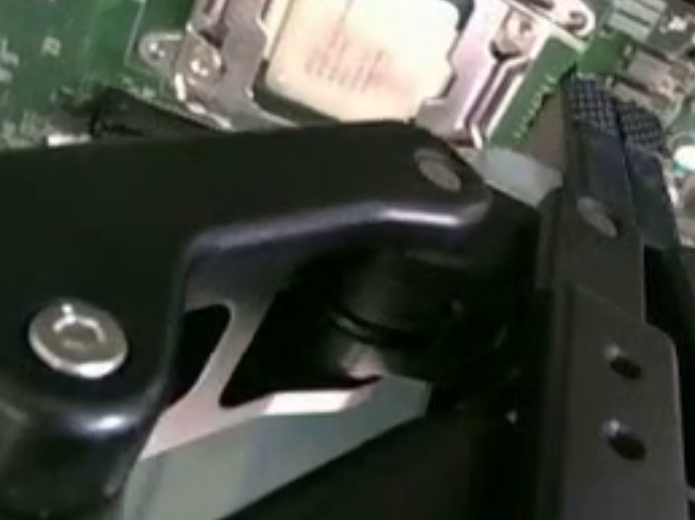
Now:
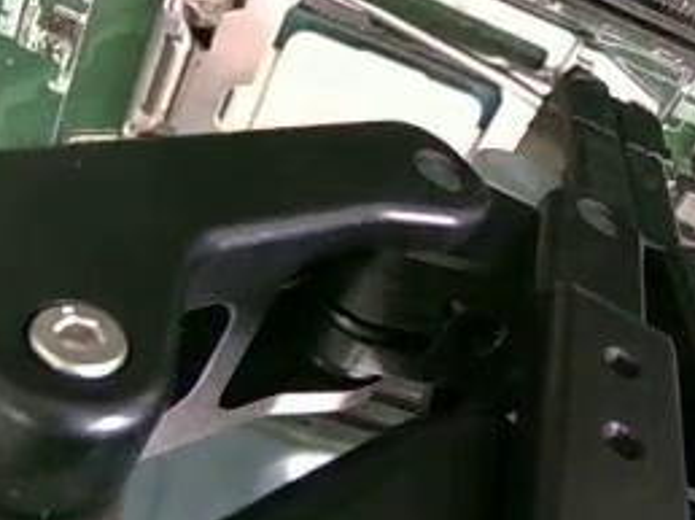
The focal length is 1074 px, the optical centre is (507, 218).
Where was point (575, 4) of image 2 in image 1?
out of view
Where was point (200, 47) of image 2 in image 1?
out of view
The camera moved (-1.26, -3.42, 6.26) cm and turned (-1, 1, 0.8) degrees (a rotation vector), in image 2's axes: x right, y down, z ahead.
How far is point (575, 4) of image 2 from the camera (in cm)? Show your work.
In image 1: out of view, so can't triangulate
Depth by eye ~ 19.4 cm
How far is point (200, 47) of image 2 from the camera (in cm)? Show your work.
In image 1: out of view, so can't triangulate
Depth by eye ~ 19.5 cm
